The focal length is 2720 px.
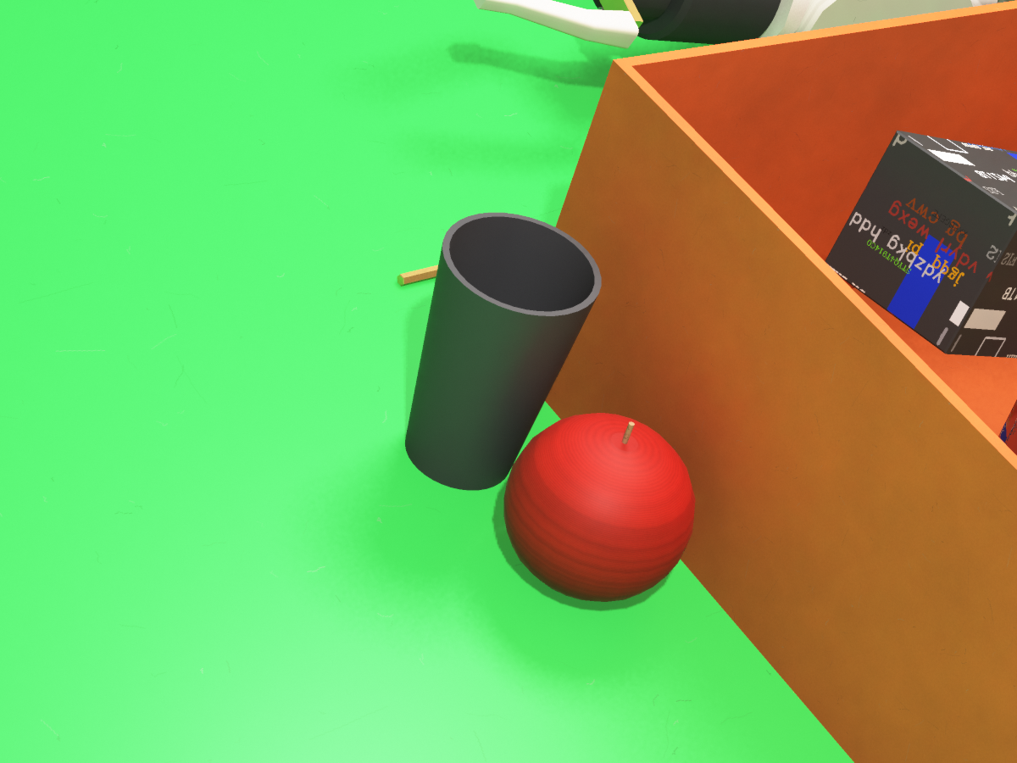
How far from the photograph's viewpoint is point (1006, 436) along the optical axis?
128.3cm

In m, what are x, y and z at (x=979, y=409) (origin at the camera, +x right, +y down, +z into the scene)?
(0.231, 0.014, 1.333)

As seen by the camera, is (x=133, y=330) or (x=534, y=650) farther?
(x=133, y=330)

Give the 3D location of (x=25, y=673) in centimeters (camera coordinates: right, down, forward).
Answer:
(-18.4, 11.2, 103.8)

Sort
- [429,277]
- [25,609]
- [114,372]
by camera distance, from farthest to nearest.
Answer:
[429,277] > [114,372] > [25,609]

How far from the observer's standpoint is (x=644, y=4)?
4.622 ft

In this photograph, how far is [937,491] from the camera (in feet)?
3.45

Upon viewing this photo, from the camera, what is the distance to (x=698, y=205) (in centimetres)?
113.7

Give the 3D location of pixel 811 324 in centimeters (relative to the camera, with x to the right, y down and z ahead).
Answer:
(12.2, -2.3, 109.4)

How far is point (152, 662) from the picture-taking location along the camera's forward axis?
106.0 cm

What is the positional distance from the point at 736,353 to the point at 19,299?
0.32 m

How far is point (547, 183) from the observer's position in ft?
4.56

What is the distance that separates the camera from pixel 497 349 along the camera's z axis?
1.13 meters

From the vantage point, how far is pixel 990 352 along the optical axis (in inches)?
44.66

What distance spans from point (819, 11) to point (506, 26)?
0.576 ft

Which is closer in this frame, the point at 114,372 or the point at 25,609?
the point at 25,609

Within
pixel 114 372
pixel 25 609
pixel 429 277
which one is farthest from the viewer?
pixel 429 277

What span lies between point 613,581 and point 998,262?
203 mm

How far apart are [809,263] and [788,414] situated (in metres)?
0.07

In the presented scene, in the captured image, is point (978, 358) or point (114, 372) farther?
point (978, 358)

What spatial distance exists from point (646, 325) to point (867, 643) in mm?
175

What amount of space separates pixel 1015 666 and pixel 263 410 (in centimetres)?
35.3

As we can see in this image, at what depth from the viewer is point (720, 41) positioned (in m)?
1.45
